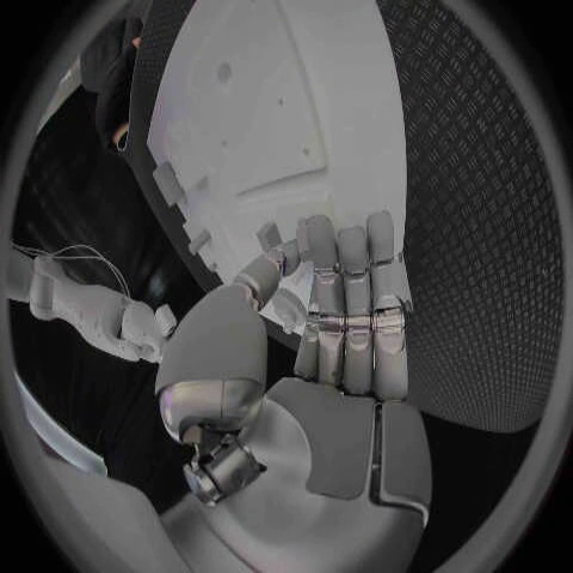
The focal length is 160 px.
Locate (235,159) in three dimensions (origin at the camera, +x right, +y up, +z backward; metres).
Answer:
(-0.048, 0.092, -0.124)

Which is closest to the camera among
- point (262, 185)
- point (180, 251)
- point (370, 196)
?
point (370, 196)

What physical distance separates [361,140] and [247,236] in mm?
153

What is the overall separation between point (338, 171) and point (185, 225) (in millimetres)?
307

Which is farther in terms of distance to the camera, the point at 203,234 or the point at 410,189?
the point at 203,234

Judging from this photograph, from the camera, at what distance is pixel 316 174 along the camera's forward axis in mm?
103

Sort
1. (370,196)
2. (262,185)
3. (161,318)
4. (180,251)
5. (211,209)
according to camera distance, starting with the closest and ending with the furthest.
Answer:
(370,196)
(262,185)
(211,209)
(161,318)
(180,251)

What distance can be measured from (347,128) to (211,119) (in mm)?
123

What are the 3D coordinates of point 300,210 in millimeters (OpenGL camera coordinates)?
(8, 48, -122)

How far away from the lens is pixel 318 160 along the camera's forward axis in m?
0.089

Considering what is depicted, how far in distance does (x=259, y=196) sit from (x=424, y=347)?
8.59 inches

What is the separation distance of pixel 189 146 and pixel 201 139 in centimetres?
3.4

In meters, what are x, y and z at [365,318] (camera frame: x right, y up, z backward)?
(0.043, -0.014, -0.086)

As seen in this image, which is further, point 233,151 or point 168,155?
point 168,155

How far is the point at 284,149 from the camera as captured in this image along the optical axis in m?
0.096

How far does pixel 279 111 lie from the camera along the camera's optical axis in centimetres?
8.1

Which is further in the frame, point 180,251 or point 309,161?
point 180,251

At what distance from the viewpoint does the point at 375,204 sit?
92 mm

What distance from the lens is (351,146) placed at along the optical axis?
7.9 centimetres

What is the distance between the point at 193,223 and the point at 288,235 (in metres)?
0.204

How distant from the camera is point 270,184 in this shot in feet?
0.429

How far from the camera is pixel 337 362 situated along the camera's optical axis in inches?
3.53

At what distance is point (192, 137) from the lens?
0.136m
